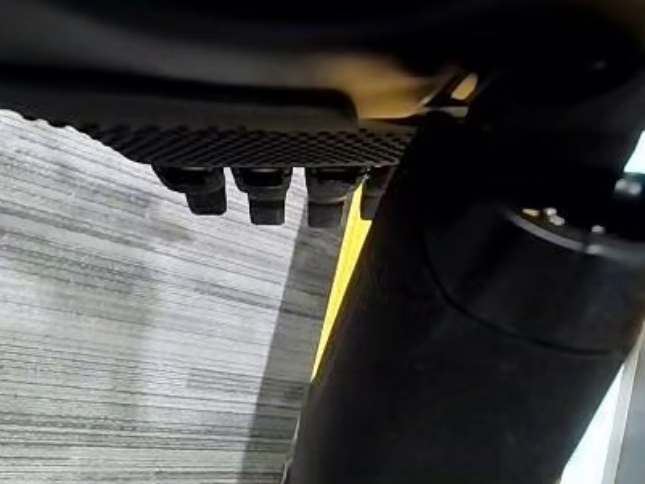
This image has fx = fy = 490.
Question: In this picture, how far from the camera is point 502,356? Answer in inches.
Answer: 2.8 inches

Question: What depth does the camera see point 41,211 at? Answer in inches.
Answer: 21.0 inches

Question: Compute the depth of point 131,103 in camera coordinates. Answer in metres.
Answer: 0.065 metres

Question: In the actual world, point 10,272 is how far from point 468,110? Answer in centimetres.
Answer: 58.3 centimetres

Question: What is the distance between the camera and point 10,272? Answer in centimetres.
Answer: 52.0 centimetres

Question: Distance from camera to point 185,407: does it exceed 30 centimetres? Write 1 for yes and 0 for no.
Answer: 1

